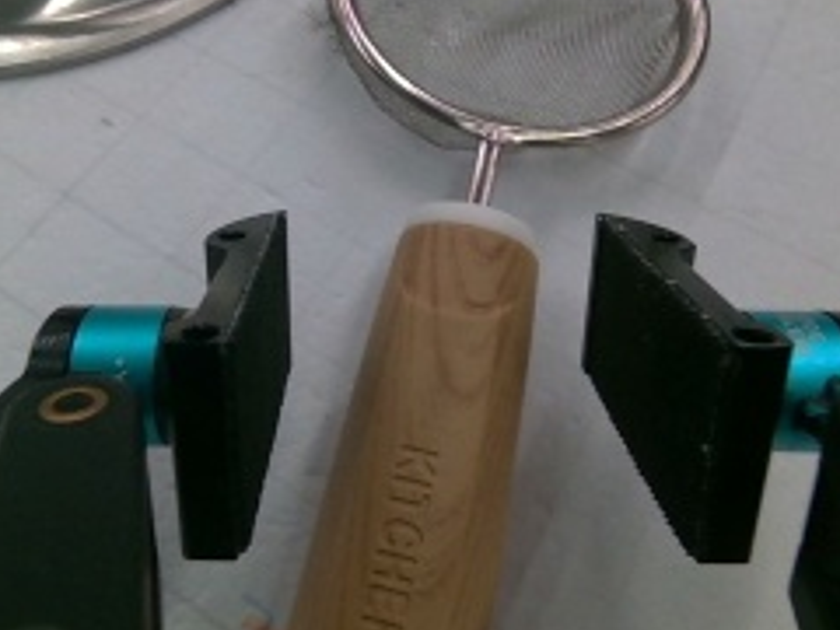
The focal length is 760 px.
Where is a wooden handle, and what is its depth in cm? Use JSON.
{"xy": [397, 596], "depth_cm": 8.5}
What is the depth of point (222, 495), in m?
0.070
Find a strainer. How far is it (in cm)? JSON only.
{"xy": [519, 5], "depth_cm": 15.4}
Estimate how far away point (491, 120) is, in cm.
13.1
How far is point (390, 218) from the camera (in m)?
0.133
